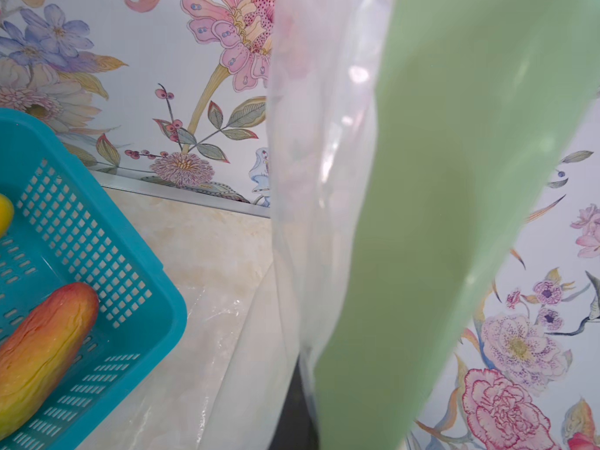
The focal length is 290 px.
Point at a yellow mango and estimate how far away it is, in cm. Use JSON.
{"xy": [28, 366], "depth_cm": 24.1}
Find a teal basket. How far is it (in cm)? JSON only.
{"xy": [71, 239], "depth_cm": 30.5}
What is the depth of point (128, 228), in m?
0.294
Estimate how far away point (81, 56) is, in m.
0.291
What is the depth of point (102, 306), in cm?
31.6
